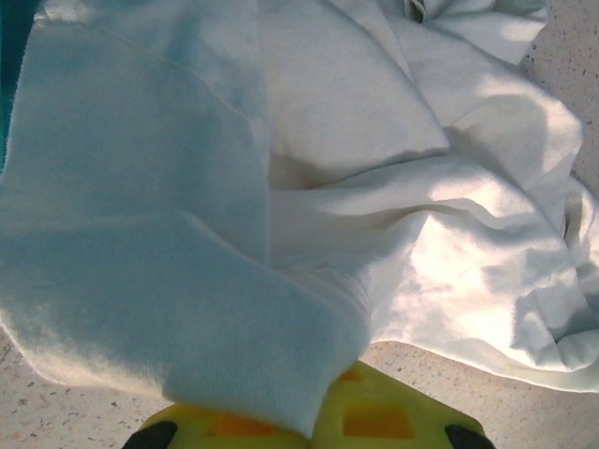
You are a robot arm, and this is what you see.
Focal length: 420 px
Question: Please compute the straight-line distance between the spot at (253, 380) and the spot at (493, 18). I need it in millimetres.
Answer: 235 millimetres

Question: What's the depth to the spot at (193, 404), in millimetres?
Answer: 65 millimetres

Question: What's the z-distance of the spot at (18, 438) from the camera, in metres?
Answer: 0.20 metres

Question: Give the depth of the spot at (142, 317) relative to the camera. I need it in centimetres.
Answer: 7 centimetres

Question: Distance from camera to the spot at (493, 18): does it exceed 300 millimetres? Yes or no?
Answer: no

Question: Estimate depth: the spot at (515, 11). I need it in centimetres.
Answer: 23 centimetres

